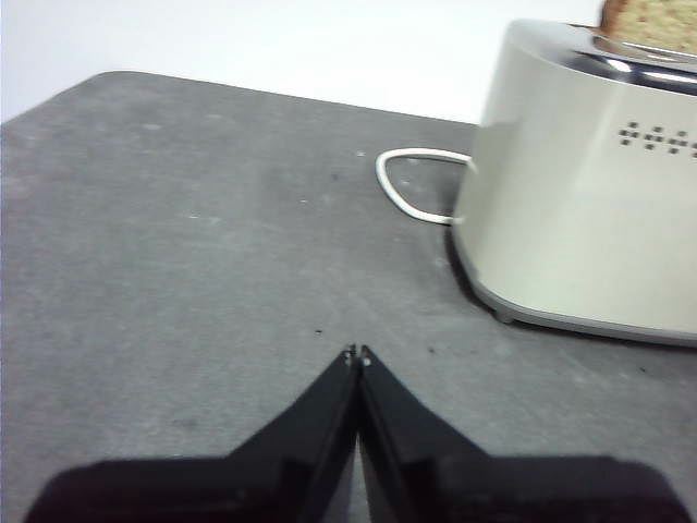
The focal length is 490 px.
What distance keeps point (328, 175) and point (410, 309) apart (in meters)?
0.22

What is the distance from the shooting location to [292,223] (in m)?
0.43

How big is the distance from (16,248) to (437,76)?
607 mm

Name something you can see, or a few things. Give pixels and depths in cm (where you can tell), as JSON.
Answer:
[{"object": "toaster", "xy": [589, 195], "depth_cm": 28.5}, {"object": "white cord", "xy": [395, 196]}]

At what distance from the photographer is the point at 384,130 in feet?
2.24

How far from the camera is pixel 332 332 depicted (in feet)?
1.05

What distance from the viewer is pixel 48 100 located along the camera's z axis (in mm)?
585

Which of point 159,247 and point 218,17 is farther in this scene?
point 218,17

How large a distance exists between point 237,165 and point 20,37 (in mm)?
450

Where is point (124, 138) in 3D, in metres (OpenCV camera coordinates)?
(-0.244, -0.130, 0.524)

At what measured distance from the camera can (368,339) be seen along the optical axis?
31.9 cm

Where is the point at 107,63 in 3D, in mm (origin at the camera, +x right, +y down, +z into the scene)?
(-363, -289, 723)

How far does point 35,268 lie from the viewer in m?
0.33

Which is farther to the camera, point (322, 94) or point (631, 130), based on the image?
point (322, 94)

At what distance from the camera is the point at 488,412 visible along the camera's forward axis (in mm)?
284

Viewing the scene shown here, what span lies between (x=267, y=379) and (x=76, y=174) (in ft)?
0.97

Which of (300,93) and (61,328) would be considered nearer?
(61,328)

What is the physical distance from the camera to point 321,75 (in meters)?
0.75
